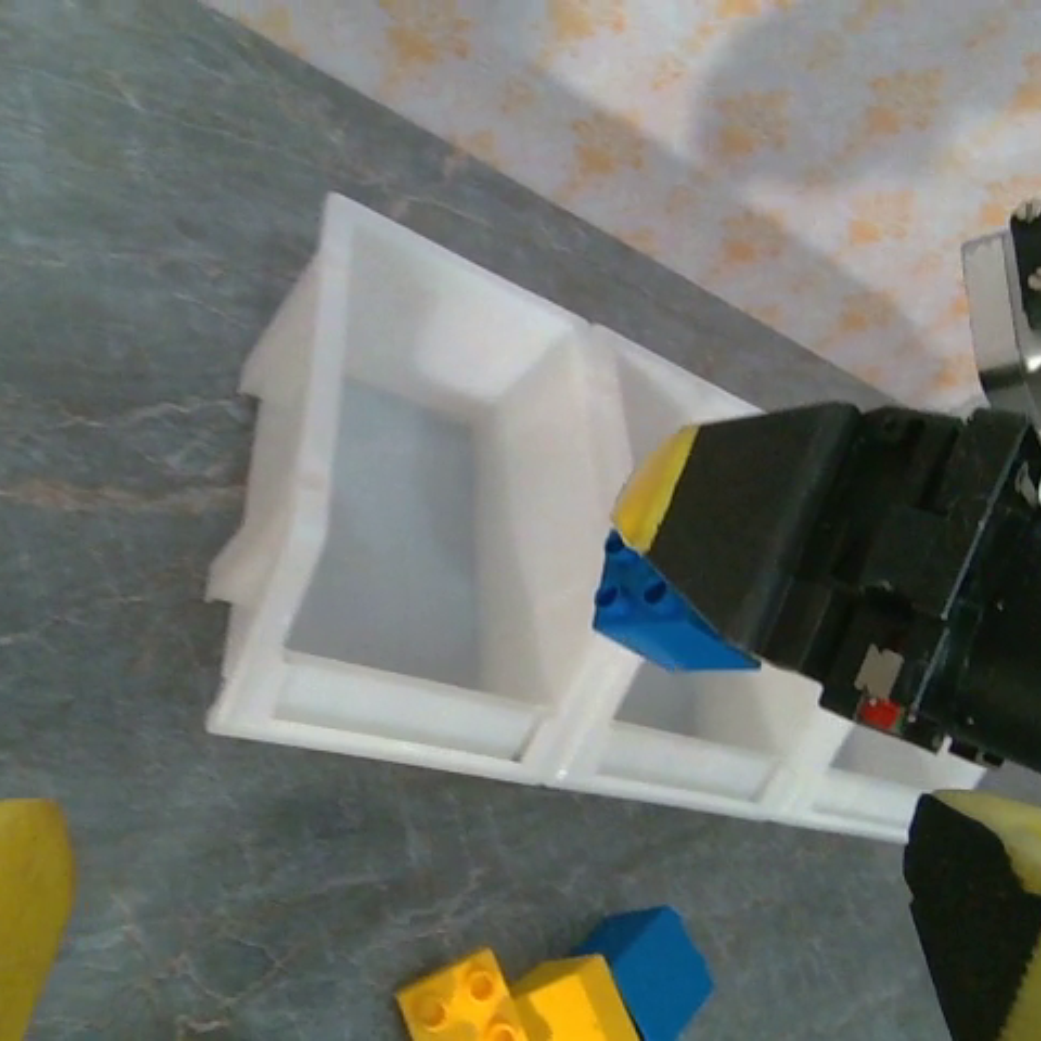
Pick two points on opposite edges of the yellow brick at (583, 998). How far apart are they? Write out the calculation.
Actual size: about 3.4 cm
Edges: (515, 998), (621, 998)
Size in pixels = 621 - 515 = 106 px
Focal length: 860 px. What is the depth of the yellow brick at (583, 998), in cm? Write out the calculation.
Distance = focal length * actual size / size in pixels = 860 * 3.4 / 106 = 27.6 cm
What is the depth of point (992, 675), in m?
0.168
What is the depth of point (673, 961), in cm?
28.9
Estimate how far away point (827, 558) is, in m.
0.185
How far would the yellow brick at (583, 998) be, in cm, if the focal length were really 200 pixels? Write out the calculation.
Distance = focal length * actual size / size in pixels = 200 * 3.4 / 106 = 6.4 cm
